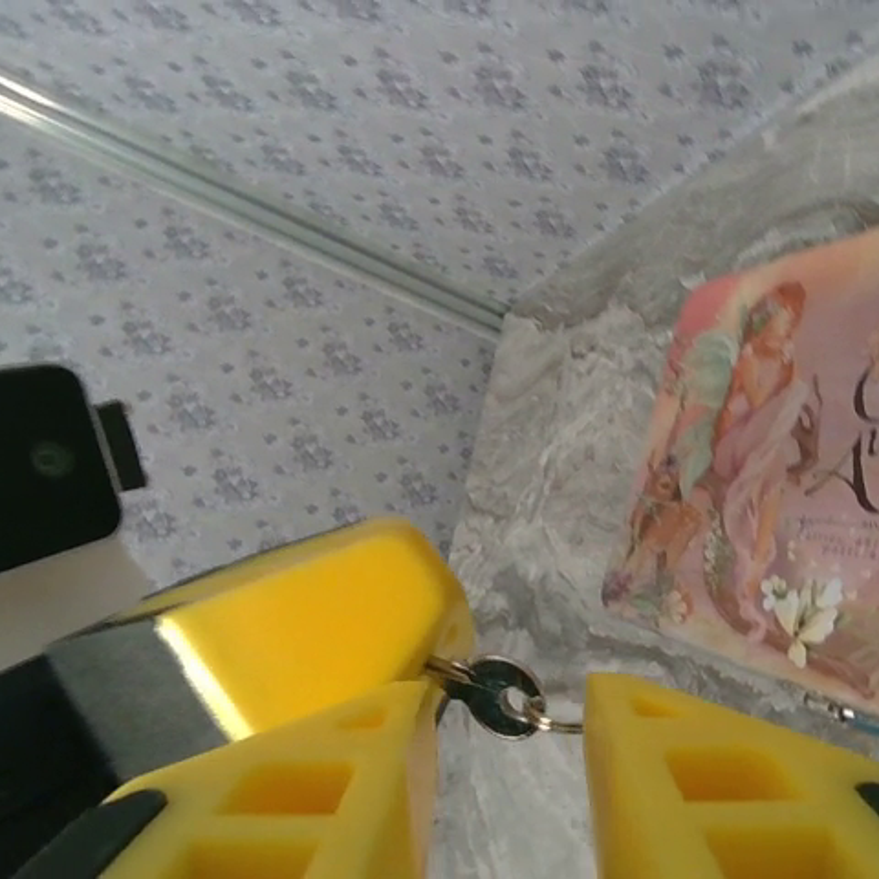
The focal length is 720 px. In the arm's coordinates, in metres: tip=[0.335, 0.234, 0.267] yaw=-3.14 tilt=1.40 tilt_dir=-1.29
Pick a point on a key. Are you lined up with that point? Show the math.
Key: pixel (502, 696)
Spot straight below the gripper: right of the image
Error right in the image: about -0.013 m
Error up in the image: about 0.009 m
Image right, in the arm's axes = (cos(yaw), sin(yaw)) = (cos(-3.14), sin(-3.14)) = (-1.000, -0.002)
Image up, in the arm's axes = (-sin(yaw), cos(yaw)) = (0.002, -1.000)
Move = error right * image right + error up * image up = -0.013 * (-1.000, -0.002) + 0.009 * (0.002, -1.000) = (0.013, -0.009) m
Target = tip + move = (0.335, 0.234) + (0.013, -0.009) = (0.348, 0.225) m
Distance to move = sqrt(0.013^2 + (-0.009)^2) = 0.016 m
Lined up (within 0.02 m)? 0.016 < 0.02, so yes
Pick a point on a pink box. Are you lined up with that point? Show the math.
Pink box: pixel (865, 477)
Spot straight below the gripper: right of the image
Error right in the image: about -0.016 m
Error up in the image: about 0.128 m
Image right, in the arm's axes = (cos(yaw), sin(yaw)) = (cos(-3.14), sin(-3.14)) = (-1.000, -0.002)
Image up, in the arm's axes = (-sin(yaw), cos(yaw)) = (0.002, -1.000)
Move = error right * image right + error up * image up = -0.016 * (-1.000, -0.002) + 0.128 * (0.002, -1.000) = (0.016, -0.128) m
Target = tip + move = (0.335, 0.234) + (0.016, -0.128) = (0.351, 0.106) m
Distance to move = sqrt(0.016^2 + (-0.128)^2) = 0.129 m
Lined up (within 0.02 m)? 0.129 >= 0.02, so no
